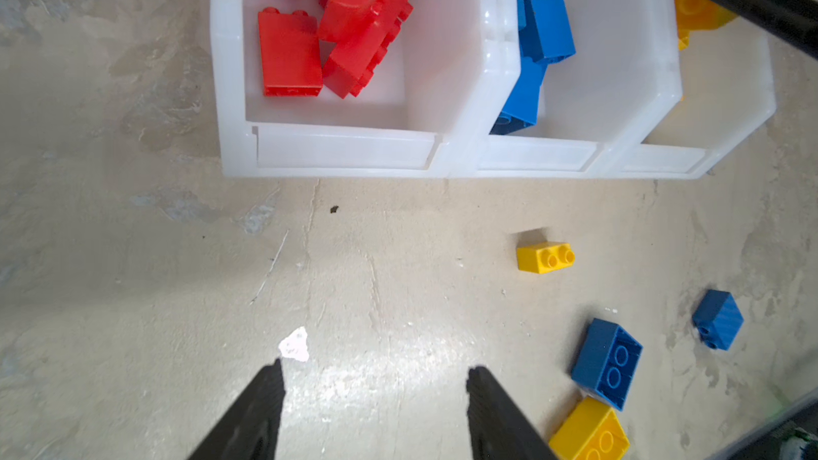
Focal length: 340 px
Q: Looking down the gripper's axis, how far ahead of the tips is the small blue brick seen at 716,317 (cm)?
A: 15.6 centimeters in the pointing direction.
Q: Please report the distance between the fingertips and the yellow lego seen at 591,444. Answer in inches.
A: Looks like 8.9 inches.
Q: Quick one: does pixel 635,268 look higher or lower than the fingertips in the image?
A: Pixel 635,268 is higher in the image.
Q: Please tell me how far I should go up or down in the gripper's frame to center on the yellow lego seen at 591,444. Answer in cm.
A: The TCP, moving up or down in the tool frame to center on the yellow lego seen at 591,444, needs to go 15.7 centimeters down.
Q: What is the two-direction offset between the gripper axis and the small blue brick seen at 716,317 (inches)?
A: It's 11.8 inches to the right and 5.4 inches down in the gripper's frame.
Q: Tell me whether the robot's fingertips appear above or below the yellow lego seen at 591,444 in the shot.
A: In the shot, the robot's fingertips are above the yellow lego seen at 591,444.
